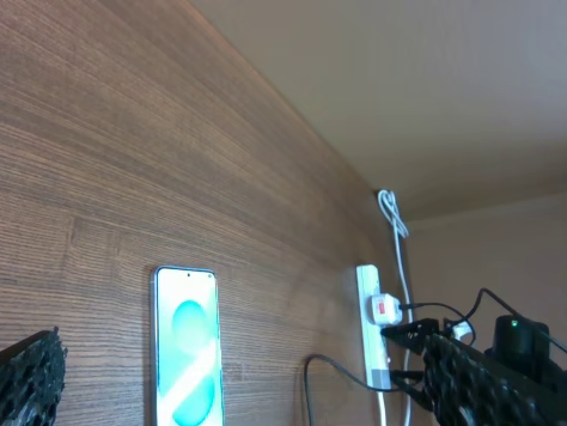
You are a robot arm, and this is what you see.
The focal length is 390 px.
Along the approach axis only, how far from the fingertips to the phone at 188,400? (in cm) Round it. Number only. 13
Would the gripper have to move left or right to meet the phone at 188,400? left
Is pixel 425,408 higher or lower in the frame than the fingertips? lower
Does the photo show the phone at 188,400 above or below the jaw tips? below
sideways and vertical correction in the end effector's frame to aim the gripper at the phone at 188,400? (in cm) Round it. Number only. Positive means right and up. [-5, -18]
